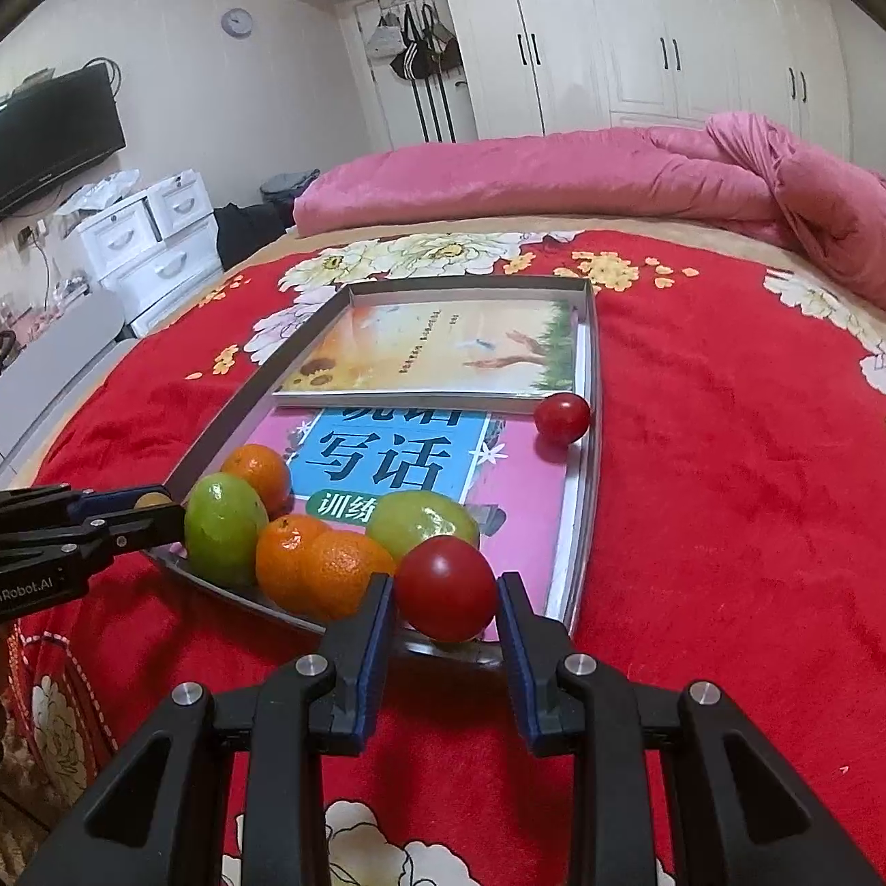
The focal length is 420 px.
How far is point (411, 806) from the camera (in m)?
0.12
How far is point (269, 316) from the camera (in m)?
0.40
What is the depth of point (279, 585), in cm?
15.1
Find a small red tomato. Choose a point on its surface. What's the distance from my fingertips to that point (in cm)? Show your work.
Where the fingertips would meet: pixel (451, 592), depth: about 12.9 cm
Small red tomato: pixel (446, 589), depth: about 11.0 cm
Ahead = object depth - fingertip depth = 11.0 - 12.9 = -1.9 cm
Right of the fingertips: about -0.1 cm
Down from the fingertips: about -0.6 cm
Distance = sqrt(ahead^2 + right^2 + down^2) = sqrt((-1.9)^2 + (-0.1)^2 + (-0.6)^2) = 2.0 cm
